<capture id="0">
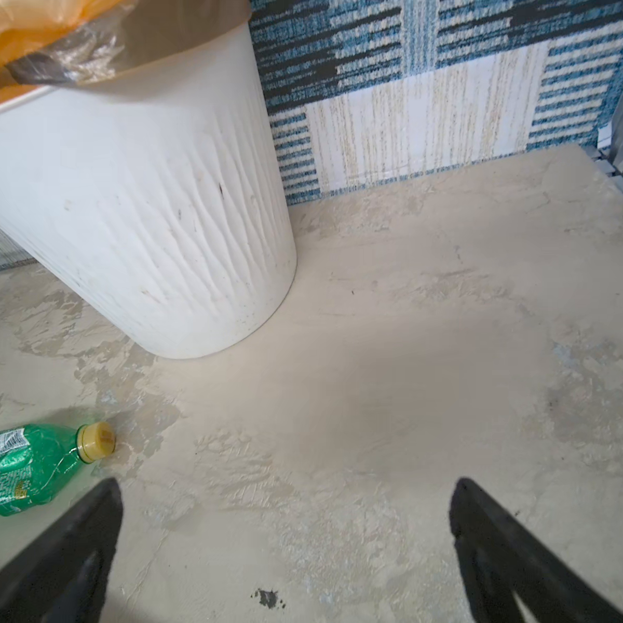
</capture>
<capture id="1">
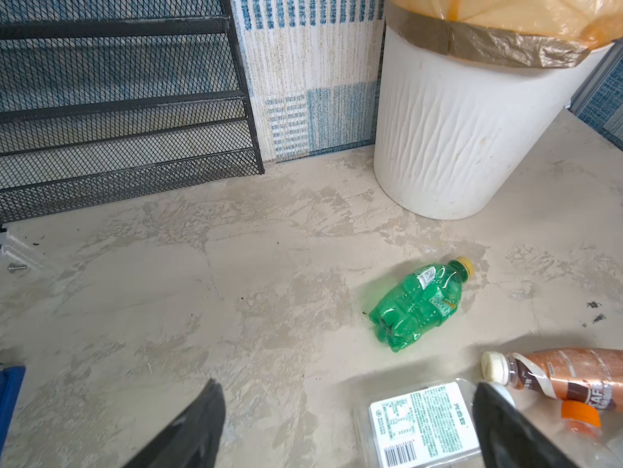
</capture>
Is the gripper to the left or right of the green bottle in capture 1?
left
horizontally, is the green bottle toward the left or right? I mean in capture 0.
left
